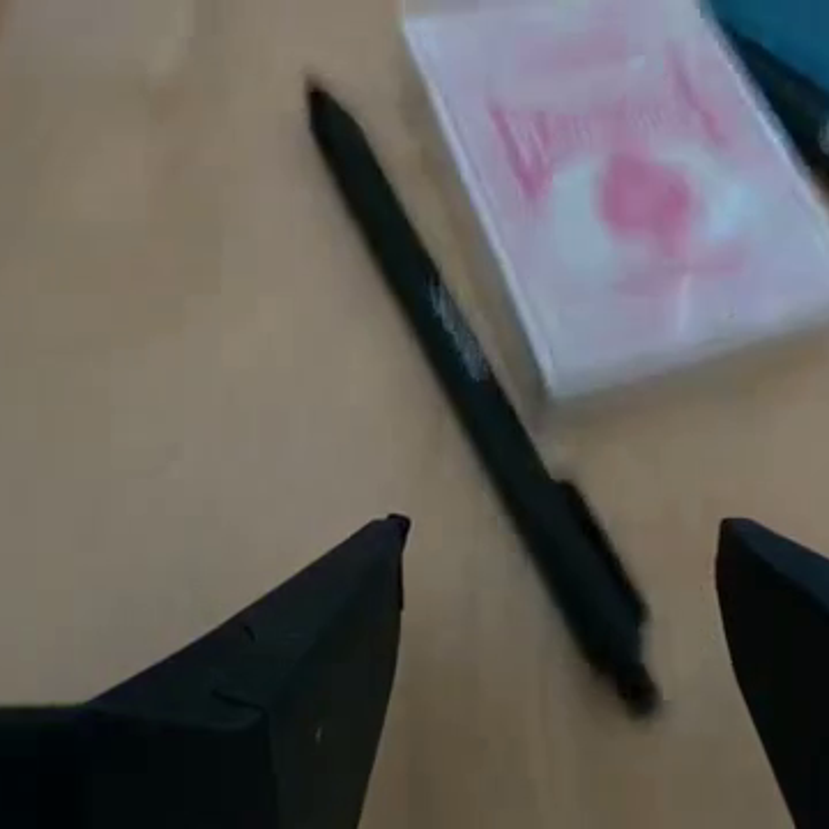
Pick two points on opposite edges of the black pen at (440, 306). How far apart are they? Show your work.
Actual size ≈ 14.3 cm
Endpoints: (324, 88), (655, 707)
Size in the image = √((655 - 324)² + (707 - 88)²) = 702 px
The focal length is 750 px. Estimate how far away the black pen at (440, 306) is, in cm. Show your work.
Distance from the camera = focal length · actual size / size in the image = 750 · 14.3 / 702 = 15.3 cm
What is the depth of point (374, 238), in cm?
15.6
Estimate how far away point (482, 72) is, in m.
0.153
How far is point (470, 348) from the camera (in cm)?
14.7
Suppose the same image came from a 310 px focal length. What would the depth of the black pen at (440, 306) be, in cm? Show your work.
Distance from the camera = focal length · actual size / size in the image = 310 · 14.3 / 702 = 6.3 cm
